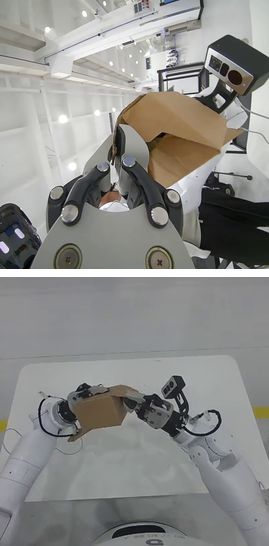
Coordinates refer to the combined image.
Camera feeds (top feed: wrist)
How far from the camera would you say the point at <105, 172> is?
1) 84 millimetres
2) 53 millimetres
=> 1
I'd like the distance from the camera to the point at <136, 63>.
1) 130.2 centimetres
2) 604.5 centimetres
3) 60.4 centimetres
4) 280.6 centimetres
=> 2
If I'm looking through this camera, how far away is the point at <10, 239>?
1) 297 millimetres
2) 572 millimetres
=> 1
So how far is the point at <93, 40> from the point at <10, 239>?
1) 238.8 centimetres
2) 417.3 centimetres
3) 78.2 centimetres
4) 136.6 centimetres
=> 2
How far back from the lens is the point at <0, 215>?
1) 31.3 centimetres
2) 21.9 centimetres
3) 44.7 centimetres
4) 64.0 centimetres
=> 1
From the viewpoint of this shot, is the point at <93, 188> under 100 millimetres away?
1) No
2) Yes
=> 2
